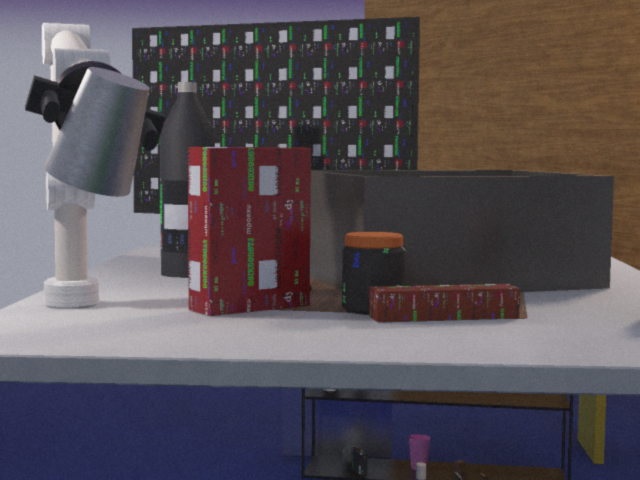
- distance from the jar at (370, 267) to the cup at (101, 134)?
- 0.49 m
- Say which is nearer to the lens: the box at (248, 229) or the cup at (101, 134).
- The cup
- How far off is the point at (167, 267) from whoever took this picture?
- 1.65 m
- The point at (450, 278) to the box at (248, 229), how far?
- 0.33 m
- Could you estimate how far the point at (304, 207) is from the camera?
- 1.35 m
